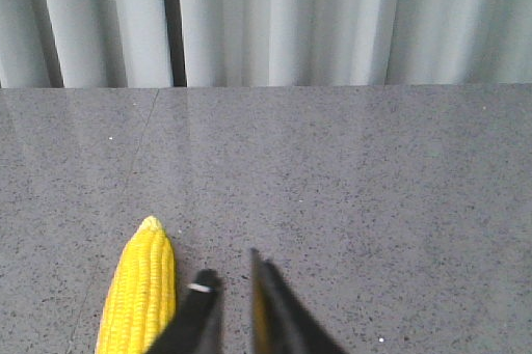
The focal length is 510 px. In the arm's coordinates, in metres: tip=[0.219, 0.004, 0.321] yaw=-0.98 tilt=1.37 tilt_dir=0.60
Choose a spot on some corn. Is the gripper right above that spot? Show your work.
Corn: pixel (139, 307)
Where the gripper would land: below the picture
Offset right in the picture ≈ -0.073 m
Offset up in the picture ≈ 0.149 m
Picture right, in the arm's axes = (cos(yaw), sin(yaw)) = (cos(-0.98), sin(-0.98)) = (0.557, -0.830)
Picture up, in the arm's axes = (-sin(yaw), cos(yaw)) = (0.830, 0.557)
Move = offset right × picture right + offset up × picture up = -0.073 × (0.557, -0.830) + 0.149 × (0.830, 0.557) = (0.083, 0.144) m
Goal = tip + move = (0.219, 0.004) + (0.083, 0.144) = (0.302, 0.148) m
Length of the move = √(0.083² + 0.144²) = 0.166 m
Lined up (within 0.02 m)? 0.166 ≥ 0.02, so no
